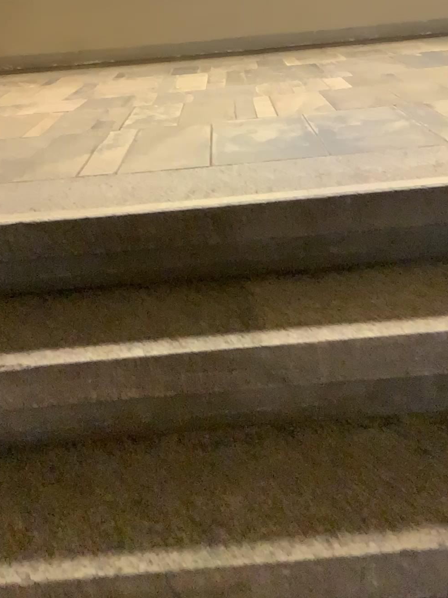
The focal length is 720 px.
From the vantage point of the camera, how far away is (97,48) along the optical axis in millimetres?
4215

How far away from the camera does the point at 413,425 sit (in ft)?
4.05

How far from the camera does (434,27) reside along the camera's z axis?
13.7 feet

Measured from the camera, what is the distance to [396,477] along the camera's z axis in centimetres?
112

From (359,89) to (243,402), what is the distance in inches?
62.1

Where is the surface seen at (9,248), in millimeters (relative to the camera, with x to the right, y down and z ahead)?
(-421, -98, 1420)

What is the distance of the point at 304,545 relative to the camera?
1004 mm

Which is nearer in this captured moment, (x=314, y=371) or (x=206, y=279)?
(x=314, y=371)

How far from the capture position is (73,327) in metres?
1.29

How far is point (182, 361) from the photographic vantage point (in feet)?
3.88

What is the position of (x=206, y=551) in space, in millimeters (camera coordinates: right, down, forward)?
(-24, 340, 1008)

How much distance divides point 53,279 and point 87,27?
3.17 m

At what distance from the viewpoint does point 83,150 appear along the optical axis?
1.93m

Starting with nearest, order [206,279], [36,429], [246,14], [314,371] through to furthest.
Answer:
[314,371]
[36,429]
[206,279]
[246,14]

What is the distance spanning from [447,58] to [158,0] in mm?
1848

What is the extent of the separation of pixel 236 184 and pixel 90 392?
1.78ft

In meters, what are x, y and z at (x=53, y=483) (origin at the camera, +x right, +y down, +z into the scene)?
(-0.27, 0.29, 1.18)

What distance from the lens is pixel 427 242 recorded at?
1.42 metres

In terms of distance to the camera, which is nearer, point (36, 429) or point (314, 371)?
point (314, 371)

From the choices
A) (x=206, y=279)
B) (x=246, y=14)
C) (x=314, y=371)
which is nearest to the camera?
(x=314, y=371)

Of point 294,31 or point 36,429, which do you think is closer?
point 36,429

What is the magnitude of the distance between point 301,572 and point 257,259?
63cm

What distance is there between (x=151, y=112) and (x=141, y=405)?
1384 mm
